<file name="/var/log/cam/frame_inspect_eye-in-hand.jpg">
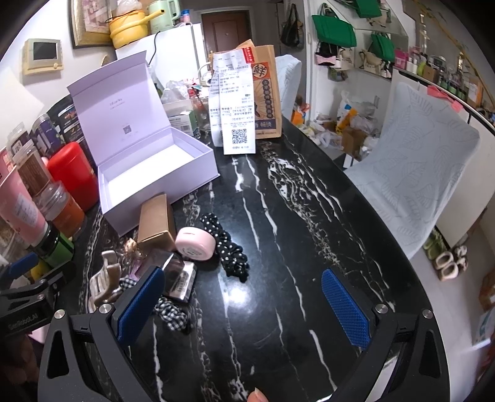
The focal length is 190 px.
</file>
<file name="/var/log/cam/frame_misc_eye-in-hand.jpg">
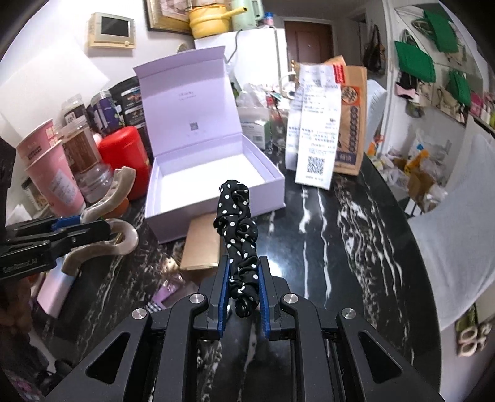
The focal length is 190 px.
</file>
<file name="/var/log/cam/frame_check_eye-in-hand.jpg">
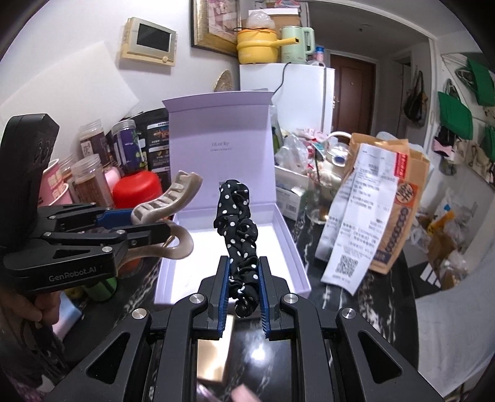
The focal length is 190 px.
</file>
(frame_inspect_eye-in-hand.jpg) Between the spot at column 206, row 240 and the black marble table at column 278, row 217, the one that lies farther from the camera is the black marble table at column 278, row 217.
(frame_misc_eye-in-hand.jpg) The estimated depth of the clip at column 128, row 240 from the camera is 6.4 inches.
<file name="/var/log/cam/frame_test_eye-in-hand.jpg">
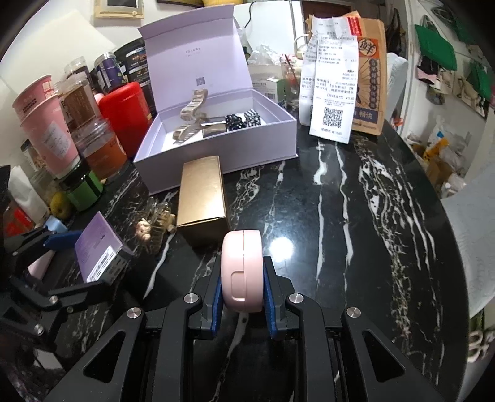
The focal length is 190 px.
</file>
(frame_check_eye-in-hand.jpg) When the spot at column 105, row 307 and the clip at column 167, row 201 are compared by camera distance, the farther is the spot at column 105, row 307.
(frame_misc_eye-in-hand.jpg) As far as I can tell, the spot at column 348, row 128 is 12.1 inches from the camera.
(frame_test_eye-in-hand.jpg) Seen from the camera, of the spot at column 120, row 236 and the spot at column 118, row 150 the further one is the spot at column 118, row 150.
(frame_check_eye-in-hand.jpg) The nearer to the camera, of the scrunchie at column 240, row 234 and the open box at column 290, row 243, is the scrunchie.
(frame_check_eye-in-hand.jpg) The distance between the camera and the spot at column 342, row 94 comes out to 109.5 inches.
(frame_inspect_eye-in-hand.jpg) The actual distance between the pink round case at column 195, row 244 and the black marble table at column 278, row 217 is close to 5.2 inches.
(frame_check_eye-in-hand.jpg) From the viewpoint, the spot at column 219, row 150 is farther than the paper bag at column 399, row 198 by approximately 6.0 inches.
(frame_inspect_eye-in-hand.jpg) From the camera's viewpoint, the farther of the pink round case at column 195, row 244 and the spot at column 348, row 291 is the pink round case at column 195, row 244.
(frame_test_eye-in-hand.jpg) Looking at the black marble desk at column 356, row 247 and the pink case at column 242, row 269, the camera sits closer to the pink case.
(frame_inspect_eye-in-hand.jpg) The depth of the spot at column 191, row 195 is 13.2 inches.
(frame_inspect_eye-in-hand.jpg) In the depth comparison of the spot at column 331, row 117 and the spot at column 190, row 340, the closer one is the spot at column 190, row 340.
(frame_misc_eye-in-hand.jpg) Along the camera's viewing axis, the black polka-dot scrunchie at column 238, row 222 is 5.1 inches out.
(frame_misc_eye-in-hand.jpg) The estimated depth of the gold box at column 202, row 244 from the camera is 8.9 inches.
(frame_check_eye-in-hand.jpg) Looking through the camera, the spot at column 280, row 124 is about 36.9 inches away.
